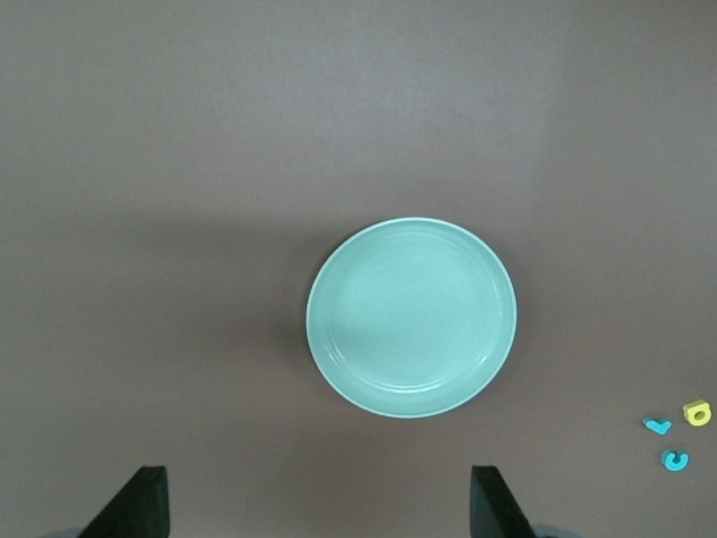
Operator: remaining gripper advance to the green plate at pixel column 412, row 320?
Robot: 13.2 in.
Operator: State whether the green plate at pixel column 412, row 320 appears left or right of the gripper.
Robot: Right.
